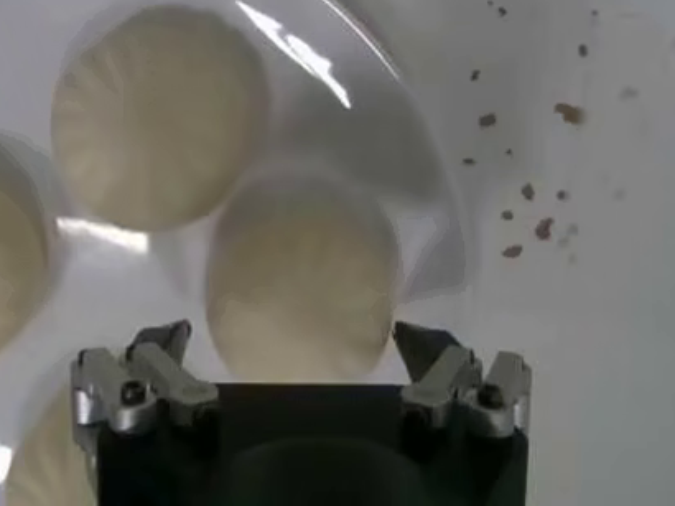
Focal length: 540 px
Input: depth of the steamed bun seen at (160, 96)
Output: approximately 21 centimeters
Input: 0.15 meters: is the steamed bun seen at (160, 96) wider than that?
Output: no
